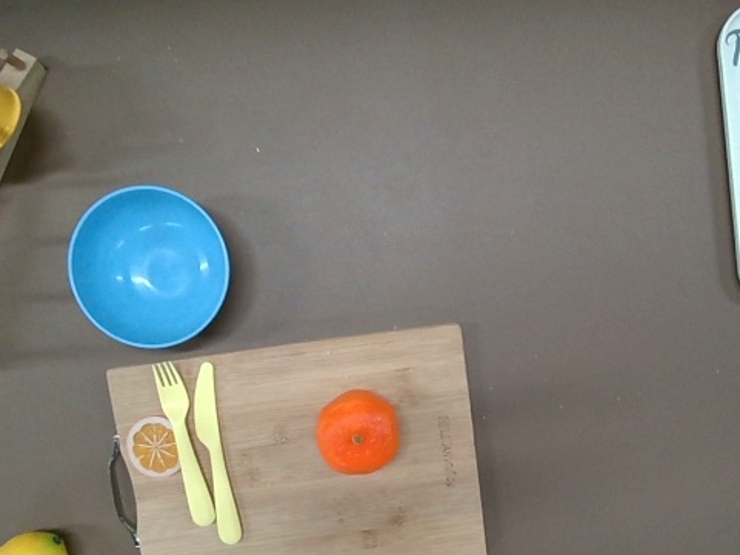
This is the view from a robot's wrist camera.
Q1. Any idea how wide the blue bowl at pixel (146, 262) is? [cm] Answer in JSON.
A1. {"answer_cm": 13.1}

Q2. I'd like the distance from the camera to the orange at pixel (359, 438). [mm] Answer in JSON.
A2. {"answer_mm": 496}

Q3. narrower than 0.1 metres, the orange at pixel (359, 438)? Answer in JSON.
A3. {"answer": true}

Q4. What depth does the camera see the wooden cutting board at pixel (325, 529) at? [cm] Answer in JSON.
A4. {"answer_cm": 56.4}

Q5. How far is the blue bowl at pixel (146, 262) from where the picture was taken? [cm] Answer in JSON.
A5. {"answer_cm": 53.1}

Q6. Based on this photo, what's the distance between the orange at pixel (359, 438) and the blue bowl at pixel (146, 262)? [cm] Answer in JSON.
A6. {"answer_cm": 24.8}

